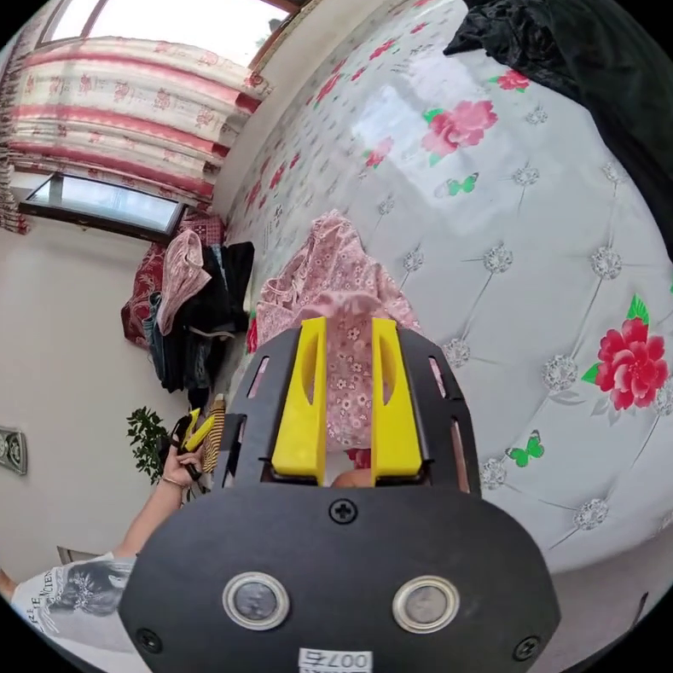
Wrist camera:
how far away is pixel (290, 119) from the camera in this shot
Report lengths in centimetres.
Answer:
109.1 cm
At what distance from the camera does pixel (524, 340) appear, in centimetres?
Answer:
19.5 cm
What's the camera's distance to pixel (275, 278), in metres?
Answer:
0.661 m
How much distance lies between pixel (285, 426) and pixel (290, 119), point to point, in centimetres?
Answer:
171.8 cm
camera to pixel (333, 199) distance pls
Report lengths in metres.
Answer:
0.524 m
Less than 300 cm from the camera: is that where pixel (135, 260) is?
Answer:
Yes
